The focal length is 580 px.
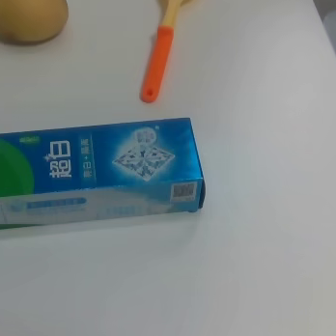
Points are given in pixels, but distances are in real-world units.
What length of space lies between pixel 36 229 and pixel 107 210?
0.054 m

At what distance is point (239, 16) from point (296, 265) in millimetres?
265

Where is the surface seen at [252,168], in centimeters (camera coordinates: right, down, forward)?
(6.6, 0.0, 46.2)

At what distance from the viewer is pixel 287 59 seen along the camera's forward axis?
0.537m

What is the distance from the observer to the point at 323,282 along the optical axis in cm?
40.7

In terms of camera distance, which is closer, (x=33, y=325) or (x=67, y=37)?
(x=33, y=325)

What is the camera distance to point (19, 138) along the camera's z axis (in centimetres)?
41.1

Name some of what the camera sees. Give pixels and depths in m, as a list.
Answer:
- spatula [168, 30]: 0.535 m
- box [26, 181]: 0.390 m

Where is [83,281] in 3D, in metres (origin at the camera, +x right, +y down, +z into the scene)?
(-0.058, 0.078, 0.395)

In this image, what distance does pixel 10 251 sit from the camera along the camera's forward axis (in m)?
0.405

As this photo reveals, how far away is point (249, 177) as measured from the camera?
45.6 centimetres

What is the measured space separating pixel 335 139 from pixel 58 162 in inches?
8.95

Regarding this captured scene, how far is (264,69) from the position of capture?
0.527 meters

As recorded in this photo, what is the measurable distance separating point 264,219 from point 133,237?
9.7cm

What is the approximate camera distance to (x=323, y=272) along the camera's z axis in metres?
0.412

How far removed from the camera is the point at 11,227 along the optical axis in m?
0.413

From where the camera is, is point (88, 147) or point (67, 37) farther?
point (67, 37)
